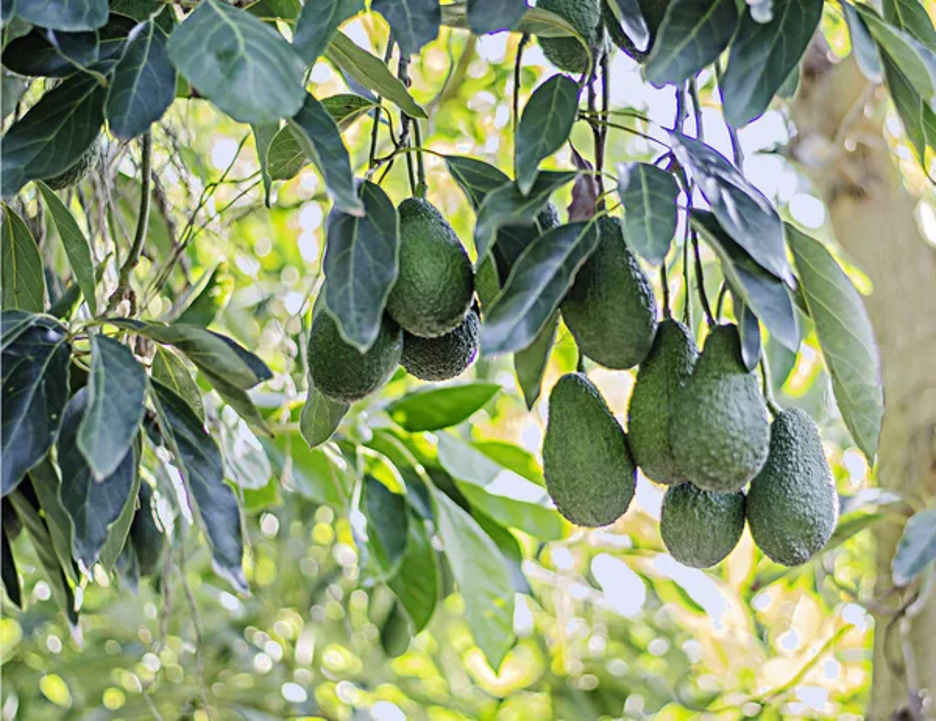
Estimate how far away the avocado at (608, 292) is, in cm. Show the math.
Endpoints: (604, 216), (628, 369)
Actual span ≈ 9.9 cm
Span in the image = √((628 - 604)² + (369 - 216)²) = 155 px
Focal length ≈ 2470 px
Distance from the camera = focal length × actual span / span in the image = 2470 × 9.9 / 155 = 157.8 cm
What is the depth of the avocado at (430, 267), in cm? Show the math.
Endpoints: (431, 205), (416, 336)
Actual span ≈ 8.4 cm
Span in the image = √((431 - 416)² + (336 - 205)²) = 132 px
Distance from the camera = focal length × actual span / span in the image = 2470 × 8.4 / 132 = 157.2 cm
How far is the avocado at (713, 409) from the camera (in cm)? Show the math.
Endpoints: (720, 325), (720, 492)
Actual span ≈ 10.7 cm
Span in the image = 492 - 325 = 167 px
Distance from the camera = focal length × actual span / span in the image = 2470 × 10.7 / 167 = 158.3 cm
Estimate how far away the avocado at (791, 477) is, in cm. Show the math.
Endpoints: (813, 421), (767, 556)
Actual span ≈ 9.5 cm
Span in the image = √((813 - 767)² + (556 - 421)²) = 143 px
Distance from the camera = focal length × actual span / span in the image = 2470 × 9.5 / 143 = 164.1 cm
